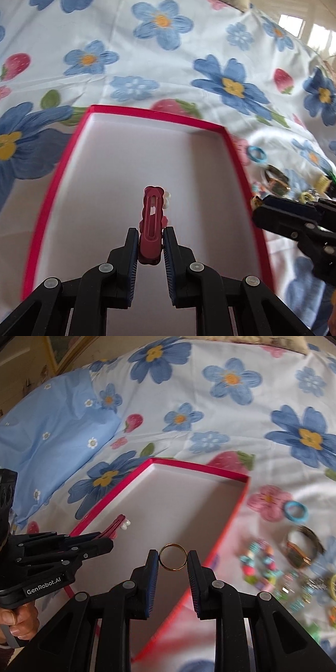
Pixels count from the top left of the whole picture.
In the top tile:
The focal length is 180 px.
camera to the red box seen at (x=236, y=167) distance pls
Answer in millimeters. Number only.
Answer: 237
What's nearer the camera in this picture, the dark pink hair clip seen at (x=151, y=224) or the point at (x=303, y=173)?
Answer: dark pink hair clip seen at (x=151, y=224)
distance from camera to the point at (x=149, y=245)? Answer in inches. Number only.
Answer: 4.3
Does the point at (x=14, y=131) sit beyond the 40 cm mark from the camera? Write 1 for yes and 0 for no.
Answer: 0
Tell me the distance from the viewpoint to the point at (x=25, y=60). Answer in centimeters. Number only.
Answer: 33.8
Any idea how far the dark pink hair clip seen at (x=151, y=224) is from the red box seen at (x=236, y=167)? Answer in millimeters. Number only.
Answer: 162
